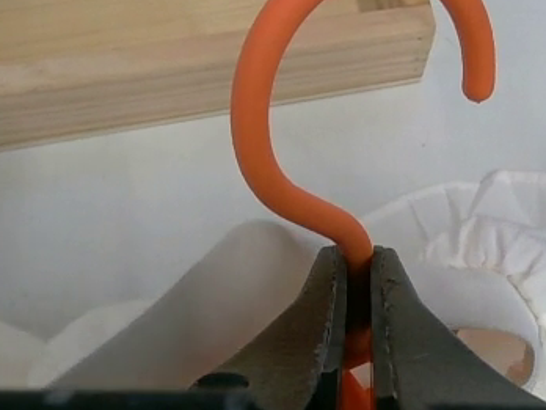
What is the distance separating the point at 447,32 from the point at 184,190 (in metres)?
0.19

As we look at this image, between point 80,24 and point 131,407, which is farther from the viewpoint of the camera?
point 80,24

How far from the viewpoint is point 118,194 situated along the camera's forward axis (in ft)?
1.18

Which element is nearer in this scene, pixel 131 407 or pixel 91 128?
pixel 131 407

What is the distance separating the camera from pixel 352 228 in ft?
0.44

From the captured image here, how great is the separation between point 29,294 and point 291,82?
0.18 m

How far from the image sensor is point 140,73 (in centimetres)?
31.7

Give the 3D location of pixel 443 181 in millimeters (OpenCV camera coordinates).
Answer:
(95, -15, 344)

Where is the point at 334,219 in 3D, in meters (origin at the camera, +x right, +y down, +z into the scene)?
(0.013, 0.002, 0.132)

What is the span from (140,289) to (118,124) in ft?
0.29

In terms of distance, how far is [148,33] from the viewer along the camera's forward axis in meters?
0.39

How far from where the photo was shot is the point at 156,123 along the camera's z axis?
1.167 feet

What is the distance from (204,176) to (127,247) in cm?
5.7

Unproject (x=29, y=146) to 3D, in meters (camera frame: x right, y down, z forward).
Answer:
(-0.130, -0.031, 0.356)

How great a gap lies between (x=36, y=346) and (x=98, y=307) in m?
0.04

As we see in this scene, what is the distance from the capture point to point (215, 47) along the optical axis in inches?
12.51

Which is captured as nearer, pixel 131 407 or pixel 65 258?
pixel 131 407

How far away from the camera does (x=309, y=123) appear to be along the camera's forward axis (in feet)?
1.17

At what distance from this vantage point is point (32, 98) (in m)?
0.32

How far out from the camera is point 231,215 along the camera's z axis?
351 mm

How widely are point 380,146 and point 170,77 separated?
0.12m
